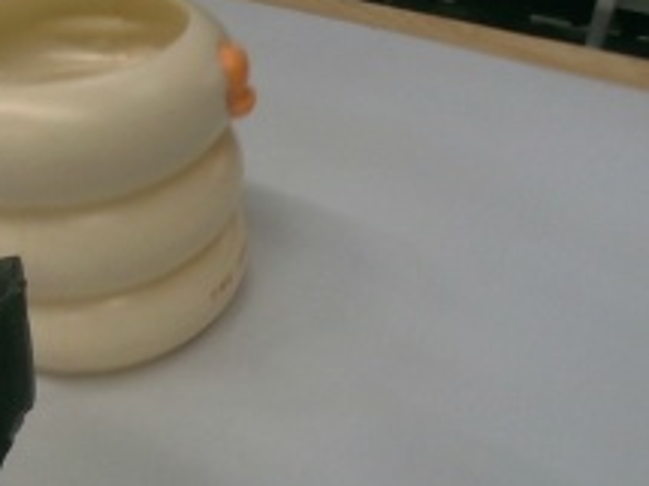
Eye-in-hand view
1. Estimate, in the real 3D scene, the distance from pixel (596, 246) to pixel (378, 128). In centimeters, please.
~12.3 centimeters
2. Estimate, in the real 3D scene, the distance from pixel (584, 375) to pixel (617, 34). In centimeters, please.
~173.1 centimeters
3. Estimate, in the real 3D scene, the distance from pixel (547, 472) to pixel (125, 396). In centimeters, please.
~12.8 centimeters
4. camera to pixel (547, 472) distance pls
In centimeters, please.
~19.0 centimeters
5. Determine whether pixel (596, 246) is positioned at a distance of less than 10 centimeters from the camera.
no
